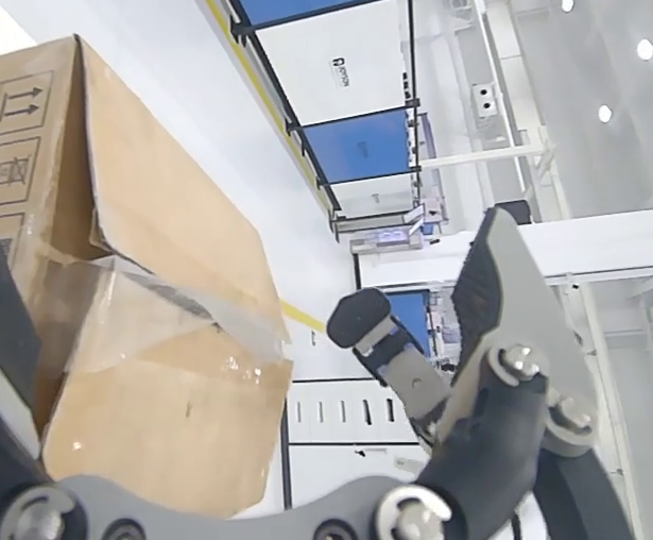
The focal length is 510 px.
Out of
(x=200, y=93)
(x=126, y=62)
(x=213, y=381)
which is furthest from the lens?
(x=200, y=93)

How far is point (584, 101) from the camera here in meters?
6.092

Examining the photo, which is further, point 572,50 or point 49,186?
point 572,50

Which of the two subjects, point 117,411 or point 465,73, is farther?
point 465,73

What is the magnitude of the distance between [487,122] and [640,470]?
4077 millimetres

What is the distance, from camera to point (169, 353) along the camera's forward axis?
276 mm

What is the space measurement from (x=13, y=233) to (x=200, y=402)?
0.169 metres

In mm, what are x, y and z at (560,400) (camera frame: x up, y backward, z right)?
(-20, -92, 37)

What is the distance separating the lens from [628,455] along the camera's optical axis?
20.935ft

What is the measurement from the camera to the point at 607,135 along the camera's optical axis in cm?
602.1

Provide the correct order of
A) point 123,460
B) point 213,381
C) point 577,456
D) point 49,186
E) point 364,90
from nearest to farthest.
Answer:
point 577,456 → point 49,186 → point 123,460 → point 213,381 → point 364,90

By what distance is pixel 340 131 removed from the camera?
12.590 feet

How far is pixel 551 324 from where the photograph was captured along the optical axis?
0.330 ft

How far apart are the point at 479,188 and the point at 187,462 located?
6217 millimetres

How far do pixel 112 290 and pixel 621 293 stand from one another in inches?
284.11

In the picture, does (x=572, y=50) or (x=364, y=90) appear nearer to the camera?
(x=364, y=90)

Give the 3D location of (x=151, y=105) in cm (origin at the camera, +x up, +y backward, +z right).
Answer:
(61.4, -178.3, -65.0)

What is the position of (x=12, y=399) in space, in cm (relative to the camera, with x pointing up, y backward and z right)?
(-2.2, -7.9, -5.1)

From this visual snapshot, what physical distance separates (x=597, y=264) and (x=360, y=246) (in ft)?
7.323

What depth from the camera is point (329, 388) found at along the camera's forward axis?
10.730ft

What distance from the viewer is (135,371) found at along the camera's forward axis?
0.245 m

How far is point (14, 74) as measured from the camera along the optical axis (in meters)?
0.221

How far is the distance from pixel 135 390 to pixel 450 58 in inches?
250.20
